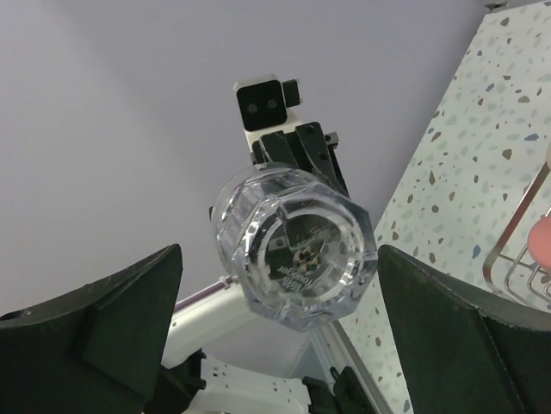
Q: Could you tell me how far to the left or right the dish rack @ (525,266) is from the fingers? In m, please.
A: Right by 0.324 metres
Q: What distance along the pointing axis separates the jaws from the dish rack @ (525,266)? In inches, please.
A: Roughly 5.8 inches
